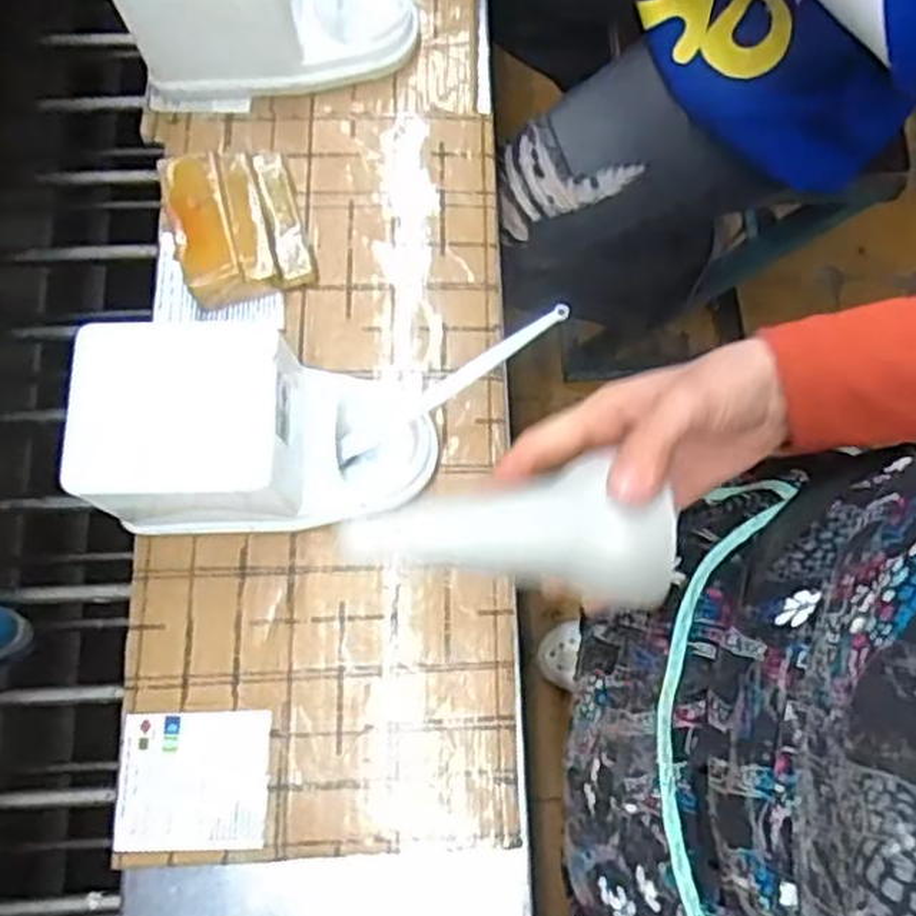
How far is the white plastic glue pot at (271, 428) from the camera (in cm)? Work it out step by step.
Endpoints: (63, 433), (439, 435)
True span: about 22.0 cm
Apparent span = sqrt((439 - 63)^2 + (435 - 433)^2) = 376 px
Focal length: about 860 px
Depth = focal length * true span / apparent span = 860 * 22.0 / 376 = 50.3 cm
